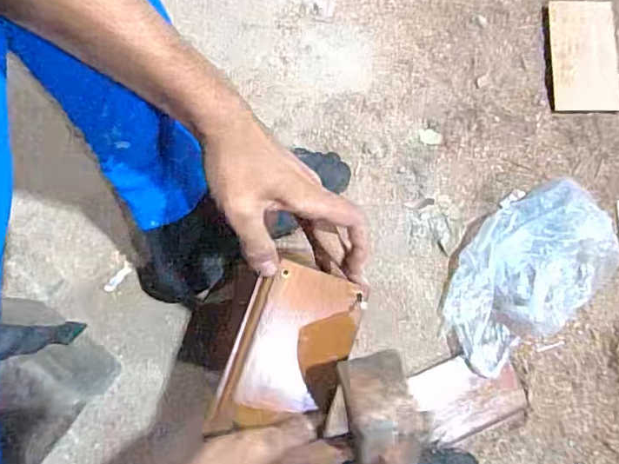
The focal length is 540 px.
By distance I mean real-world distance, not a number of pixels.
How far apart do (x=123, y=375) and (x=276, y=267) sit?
302 mm

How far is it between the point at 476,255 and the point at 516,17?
0.34 metres

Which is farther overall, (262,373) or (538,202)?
(538,202)

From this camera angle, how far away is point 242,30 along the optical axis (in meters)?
0.68

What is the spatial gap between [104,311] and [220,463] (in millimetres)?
329

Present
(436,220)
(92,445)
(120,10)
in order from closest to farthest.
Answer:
(120,10) → (92,445) → (436,220)

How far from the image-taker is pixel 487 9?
0.72m

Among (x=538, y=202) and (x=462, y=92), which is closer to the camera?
(x=538, y=202)

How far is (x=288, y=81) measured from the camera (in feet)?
2.20

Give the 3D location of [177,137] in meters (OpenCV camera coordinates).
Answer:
(-0.111, -0.080, 0.457)

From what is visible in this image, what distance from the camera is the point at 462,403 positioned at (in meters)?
0.61

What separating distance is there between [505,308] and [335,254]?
0.29 m

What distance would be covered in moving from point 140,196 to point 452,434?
418mm

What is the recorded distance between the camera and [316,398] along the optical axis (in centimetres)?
41.4

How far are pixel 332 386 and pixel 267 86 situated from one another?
393 mm

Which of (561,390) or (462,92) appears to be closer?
(561,390)

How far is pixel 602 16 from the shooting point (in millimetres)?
691

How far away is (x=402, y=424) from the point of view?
1.126ft

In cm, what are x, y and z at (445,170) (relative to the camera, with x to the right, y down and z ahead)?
(17.1, -7.7, 67.4)

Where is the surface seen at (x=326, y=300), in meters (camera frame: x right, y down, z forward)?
(0.013, 0.052, 0.417)

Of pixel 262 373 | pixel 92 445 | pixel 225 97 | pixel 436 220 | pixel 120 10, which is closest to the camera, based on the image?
pixel 120 10

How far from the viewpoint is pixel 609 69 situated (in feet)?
2.25

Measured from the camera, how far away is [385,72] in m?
0.69
